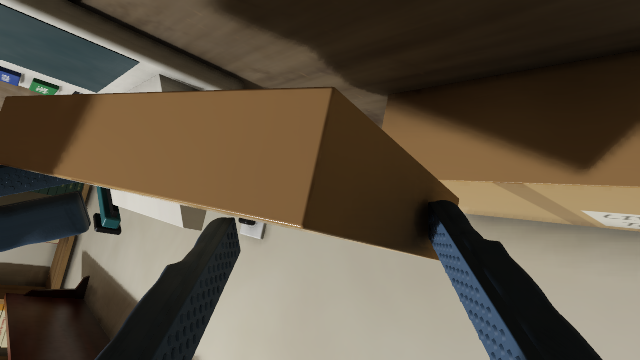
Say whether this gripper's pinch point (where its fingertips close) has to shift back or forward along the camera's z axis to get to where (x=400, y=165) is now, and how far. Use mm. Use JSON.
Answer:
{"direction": "back", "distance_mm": 33}

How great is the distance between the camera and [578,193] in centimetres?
24.5

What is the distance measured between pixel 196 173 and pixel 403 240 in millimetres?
77

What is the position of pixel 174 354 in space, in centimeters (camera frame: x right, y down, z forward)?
(-3.7, 4.5, 10.0)

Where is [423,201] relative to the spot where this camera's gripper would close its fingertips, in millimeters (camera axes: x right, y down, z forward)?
(37, -11, -9)

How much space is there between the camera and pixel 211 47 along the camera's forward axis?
339 mm

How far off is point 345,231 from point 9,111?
19.0cm

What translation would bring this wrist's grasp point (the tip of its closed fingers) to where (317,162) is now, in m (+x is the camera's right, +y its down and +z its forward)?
(-0.006, -0.024, -0.076)

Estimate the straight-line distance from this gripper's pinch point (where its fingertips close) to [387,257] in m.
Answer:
0.380

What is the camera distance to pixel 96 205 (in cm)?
194.0

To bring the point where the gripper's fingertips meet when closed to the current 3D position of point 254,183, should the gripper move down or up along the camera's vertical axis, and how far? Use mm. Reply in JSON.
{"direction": "up", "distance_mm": 19}

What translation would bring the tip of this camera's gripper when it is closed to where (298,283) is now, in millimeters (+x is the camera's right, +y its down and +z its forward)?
(-41, 153, 484)

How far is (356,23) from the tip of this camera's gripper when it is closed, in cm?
15.1

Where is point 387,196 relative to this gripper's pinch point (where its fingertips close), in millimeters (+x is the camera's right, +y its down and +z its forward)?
(17, -15, -40)

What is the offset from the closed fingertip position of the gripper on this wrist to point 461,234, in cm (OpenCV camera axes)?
(4.2, -0.2, -3.6)

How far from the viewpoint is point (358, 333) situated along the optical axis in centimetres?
53.2

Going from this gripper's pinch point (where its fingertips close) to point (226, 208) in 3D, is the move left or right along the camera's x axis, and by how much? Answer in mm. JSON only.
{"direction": "left", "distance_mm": 29}

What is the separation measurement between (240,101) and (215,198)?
2.8 cm

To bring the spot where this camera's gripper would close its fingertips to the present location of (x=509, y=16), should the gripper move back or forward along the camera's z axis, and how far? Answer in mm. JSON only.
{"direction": "forward", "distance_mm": 48}

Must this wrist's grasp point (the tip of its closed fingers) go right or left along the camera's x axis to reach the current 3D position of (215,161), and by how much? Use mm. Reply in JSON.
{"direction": "left", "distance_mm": 34}
